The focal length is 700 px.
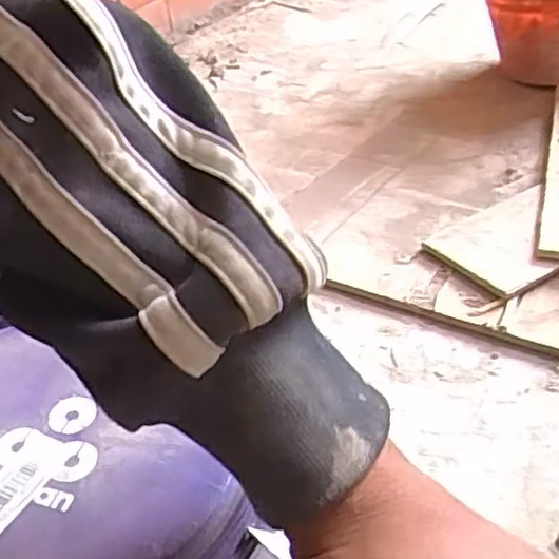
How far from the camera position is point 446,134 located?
0.857 meters

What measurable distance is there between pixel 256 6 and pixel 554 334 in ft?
3.204

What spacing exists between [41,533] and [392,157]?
66.0 centimetres

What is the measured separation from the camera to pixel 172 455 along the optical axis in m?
0.265

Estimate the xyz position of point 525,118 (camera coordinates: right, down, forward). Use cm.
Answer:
(30.1, -19.7, 88.2)

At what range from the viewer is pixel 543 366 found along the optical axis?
551mm

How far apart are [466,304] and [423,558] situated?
0.460 meters

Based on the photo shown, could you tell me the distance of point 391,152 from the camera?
2.724 feet

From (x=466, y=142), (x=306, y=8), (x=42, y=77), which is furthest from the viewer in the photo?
(x=306, y=8)

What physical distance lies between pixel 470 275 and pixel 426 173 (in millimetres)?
197

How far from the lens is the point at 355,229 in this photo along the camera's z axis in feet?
2.309

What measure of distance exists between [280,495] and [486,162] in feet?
2.240

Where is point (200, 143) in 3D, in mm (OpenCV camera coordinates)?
(-21, -36, 188)

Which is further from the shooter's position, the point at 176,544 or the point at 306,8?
the point at 306,8

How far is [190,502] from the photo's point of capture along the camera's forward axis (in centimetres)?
24.7

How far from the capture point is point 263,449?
0.592 ft

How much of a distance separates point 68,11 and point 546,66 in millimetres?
874

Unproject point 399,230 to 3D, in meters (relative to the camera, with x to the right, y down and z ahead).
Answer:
(0.117, -0.048, 0.697)

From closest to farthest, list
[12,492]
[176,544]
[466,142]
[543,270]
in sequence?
[176,544] → [12,492] → [543,270] → [466,142]

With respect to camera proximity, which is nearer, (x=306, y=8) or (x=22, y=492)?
(x=22, y=492)

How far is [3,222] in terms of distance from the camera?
175 millimetres

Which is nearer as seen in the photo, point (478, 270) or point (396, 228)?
point (478, 270)

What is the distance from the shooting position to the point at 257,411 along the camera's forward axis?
0.176 m
